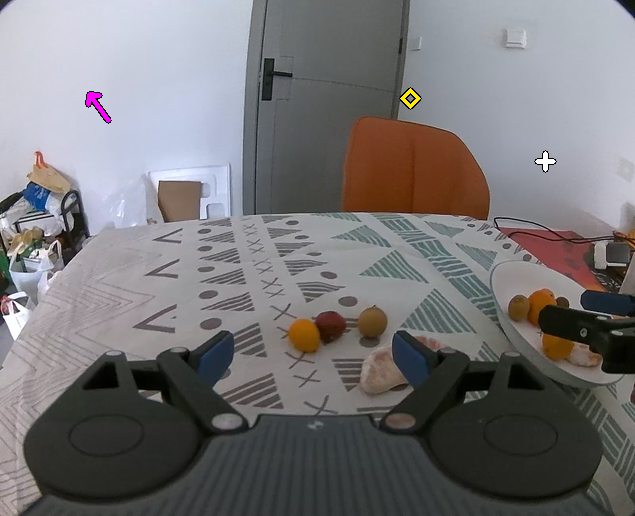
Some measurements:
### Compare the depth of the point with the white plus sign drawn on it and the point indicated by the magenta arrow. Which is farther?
point indicated by the magenta arrow

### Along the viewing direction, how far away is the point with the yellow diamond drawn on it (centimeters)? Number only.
140.5

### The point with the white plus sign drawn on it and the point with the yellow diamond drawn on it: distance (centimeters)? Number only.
93.2

